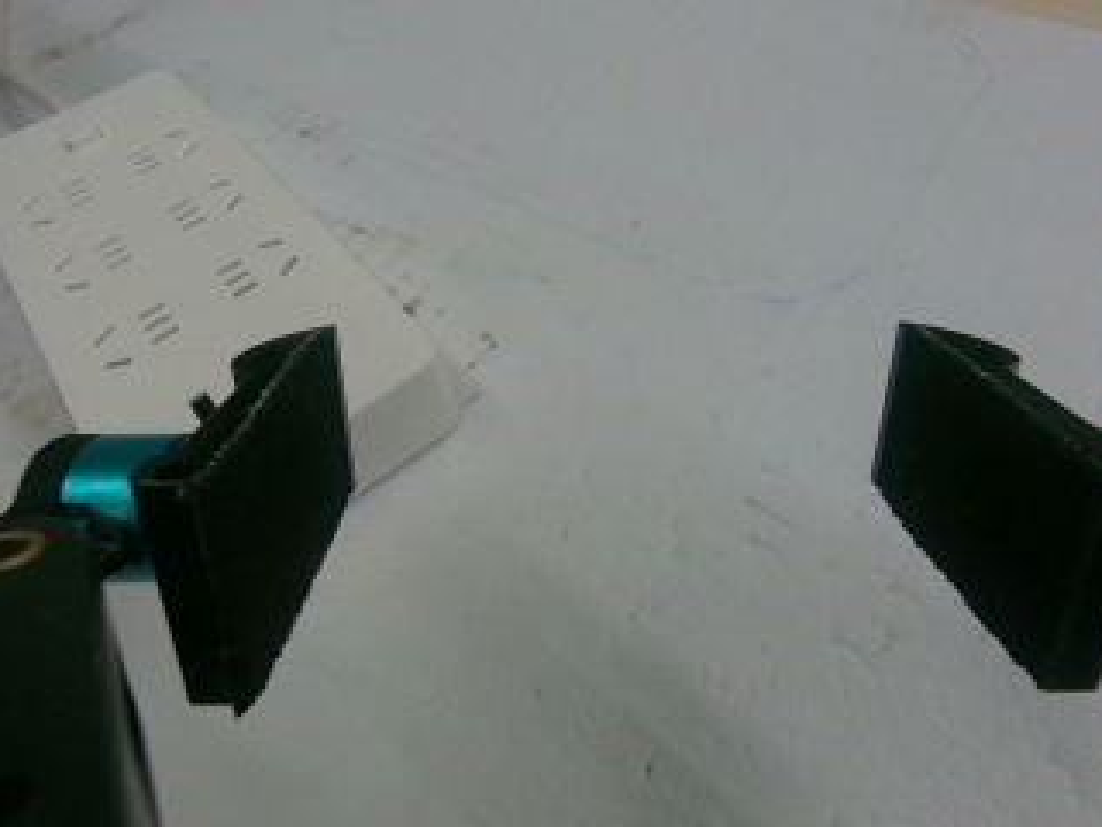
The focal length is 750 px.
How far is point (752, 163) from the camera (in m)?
0.27
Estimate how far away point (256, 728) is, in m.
0.17
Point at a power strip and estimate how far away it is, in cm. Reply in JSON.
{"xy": [170, 260], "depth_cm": 22.9}
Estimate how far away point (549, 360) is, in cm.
22.6
